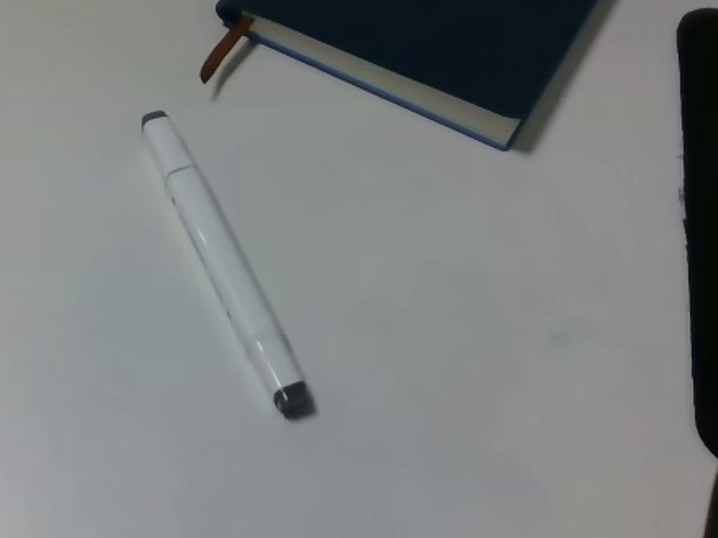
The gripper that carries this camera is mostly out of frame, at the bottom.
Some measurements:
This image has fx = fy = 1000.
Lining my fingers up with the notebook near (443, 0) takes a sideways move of 91 millimetres to the right.
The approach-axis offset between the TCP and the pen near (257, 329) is 256 millimetres.
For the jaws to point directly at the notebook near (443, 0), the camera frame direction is up.
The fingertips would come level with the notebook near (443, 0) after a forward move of 392 millimetres.
